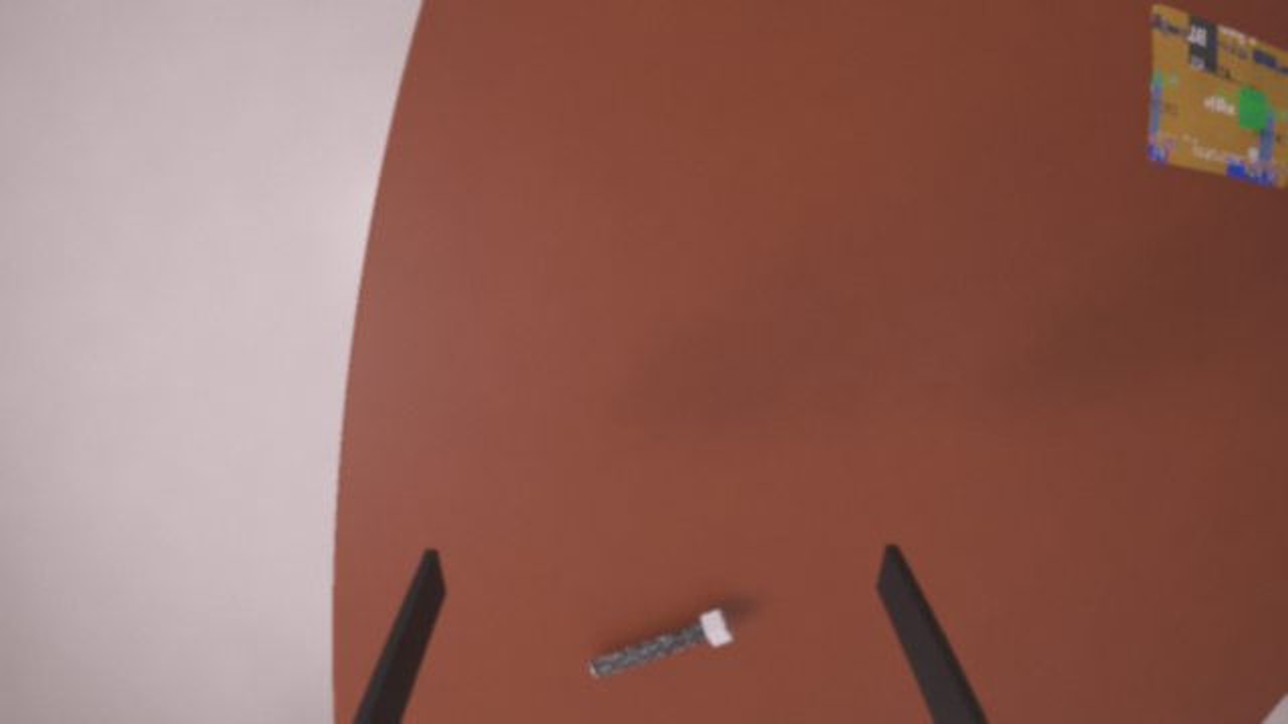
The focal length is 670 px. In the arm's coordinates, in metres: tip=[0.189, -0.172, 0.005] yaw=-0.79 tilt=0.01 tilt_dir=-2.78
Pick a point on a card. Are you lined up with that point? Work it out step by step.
Card: pixel (1218, 99)
Spot straight below the gripper: (658, 458)
Gap right in the image ≈ 0.197 m
Gap up in the image ≈ 0.131 m
Image right, in the arm's axes = (cos(yaw), sin(yaw)) = (cos(-0.79), sin(-0.79)) = (0.704, -0.710)
Image up, in the arm's axes = (-sin(yaw), cos(yaw)) = (0.710, 0.704)
Move = gap right × image right + gap up × image up = 0.197 × (0.704, -0.710) + 0.131 × (0.710, 0.704) = (0.232, -0.048) m
Goal = tip + move = (0.189, -0.172) + (0.232, -0.048) = (0.421, -0.220) m
Length of the move = √(0.232² + (-0.048)²) = 0.237 m
Lined up (within 0.02 m)? 0.237 ≥ 0.02, so no
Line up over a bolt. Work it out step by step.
Bolt: pixel (667, 642)
Spot straight below the gripper: (658, 458)
Gap right in the image ≈ 0.003 m
Gap up in the image ≈ -0.074 m
Image right, in the arm's axes = (cos(yaw), sin(yaw)) = (cos(-0.79), sin(-0.79)) = (0.704, -0.710)
Image up, in the arm's axes = (-sin(yaw), cos(yaw)) = (0.710, 0.704)
Move = gap right × image right + gap up × image up = 0.003 × (0.704, -0.710) + (-0.074) × (0.710, 0.704) = (-0.050, -0.054) m
Goal = tip + move = (0.189, -0.172) + (-0.050, -0.054) = (0.139, -0.226) m
Length of the move = √((-0.050)² + (-0.054)²) = 0.074 m
Lined up already (within 0.02 m)? 0.074 ≥ 0.02, so no
